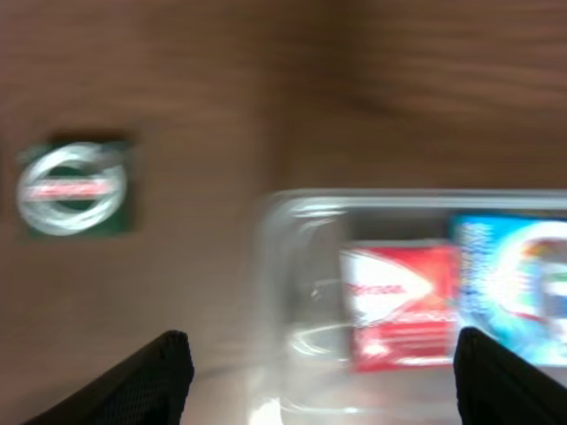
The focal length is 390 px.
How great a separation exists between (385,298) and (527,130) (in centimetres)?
17.4

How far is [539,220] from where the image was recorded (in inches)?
10.04

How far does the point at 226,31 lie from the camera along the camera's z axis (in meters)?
0.29

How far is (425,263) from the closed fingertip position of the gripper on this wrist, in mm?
175

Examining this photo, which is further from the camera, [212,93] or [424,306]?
[212,93]

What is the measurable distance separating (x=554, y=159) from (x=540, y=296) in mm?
113

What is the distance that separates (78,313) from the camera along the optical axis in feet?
0.95

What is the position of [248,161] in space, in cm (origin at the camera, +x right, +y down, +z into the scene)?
(-2.5, -3.8, 28.8)

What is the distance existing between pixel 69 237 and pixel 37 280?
0.126 feet

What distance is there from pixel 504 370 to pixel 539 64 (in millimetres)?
303

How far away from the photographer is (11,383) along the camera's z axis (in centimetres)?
29.2

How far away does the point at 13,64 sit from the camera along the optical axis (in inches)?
11.59

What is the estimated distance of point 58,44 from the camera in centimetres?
29.4

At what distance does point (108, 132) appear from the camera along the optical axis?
292mm

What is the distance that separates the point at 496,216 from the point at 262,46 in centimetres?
20.9

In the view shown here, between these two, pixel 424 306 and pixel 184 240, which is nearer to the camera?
pixel 424 306

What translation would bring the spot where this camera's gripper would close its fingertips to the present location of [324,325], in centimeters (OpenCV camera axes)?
(2.4, 5.0, 19.1)

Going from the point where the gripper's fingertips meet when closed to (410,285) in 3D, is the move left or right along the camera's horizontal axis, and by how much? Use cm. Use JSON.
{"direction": "right", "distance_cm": 7.7}

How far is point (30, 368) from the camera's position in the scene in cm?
29.2

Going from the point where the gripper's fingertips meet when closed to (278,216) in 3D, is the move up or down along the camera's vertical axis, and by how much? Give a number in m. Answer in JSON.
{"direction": "up", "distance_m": 0.031}

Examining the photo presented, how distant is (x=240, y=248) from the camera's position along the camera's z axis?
28.8 centimetres

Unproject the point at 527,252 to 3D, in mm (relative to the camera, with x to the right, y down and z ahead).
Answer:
(169, 27, 252)

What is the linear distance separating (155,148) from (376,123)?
0.543 ft

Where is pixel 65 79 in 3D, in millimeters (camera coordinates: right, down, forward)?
(-159, -98, 293)

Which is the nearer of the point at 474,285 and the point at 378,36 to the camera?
the point at 474,285
